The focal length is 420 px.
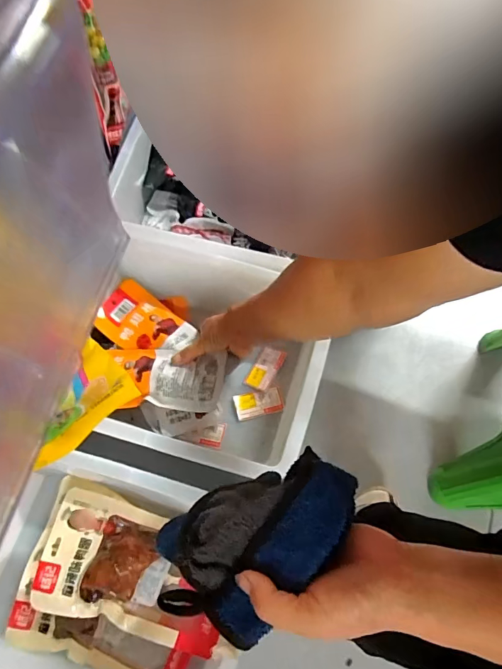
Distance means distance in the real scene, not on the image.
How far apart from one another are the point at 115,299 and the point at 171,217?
176mm

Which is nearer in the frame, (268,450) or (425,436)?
(268,450)

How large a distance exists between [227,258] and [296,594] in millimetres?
456

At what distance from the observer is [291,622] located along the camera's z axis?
0.684ft

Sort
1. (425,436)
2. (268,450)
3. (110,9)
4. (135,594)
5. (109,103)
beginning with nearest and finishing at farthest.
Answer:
(110,9) < (109,103) < (135,594) < (268,450) < (425,436)

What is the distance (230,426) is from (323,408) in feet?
0.72

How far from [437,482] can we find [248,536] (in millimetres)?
532

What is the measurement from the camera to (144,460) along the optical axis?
48.8cm

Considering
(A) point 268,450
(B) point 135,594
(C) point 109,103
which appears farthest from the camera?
(A) point 268,450

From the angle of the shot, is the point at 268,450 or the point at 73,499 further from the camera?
the point at 268,450

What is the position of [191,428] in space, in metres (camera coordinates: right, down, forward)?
(-0.085, 0.138, 0.577)

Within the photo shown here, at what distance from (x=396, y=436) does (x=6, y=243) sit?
0.68 meters

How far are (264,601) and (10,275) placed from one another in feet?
1.86

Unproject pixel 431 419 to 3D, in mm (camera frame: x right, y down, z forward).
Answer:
(329, 161, 740)

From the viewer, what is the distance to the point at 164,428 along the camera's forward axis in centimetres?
56.8

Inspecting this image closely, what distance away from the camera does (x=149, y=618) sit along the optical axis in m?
0.46

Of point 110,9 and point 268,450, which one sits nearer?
point 110,9

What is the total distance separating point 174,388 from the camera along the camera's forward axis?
1.827 feet

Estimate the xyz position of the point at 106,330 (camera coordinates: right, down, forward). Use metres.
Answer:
(-0.215, 0.002, 0.633)

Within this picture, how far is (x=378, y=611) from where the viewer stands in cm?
20.8

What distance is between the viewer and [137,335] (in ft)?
2.05

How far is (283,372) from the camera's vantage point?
630mm

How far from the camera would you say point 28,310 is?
0.64 metres
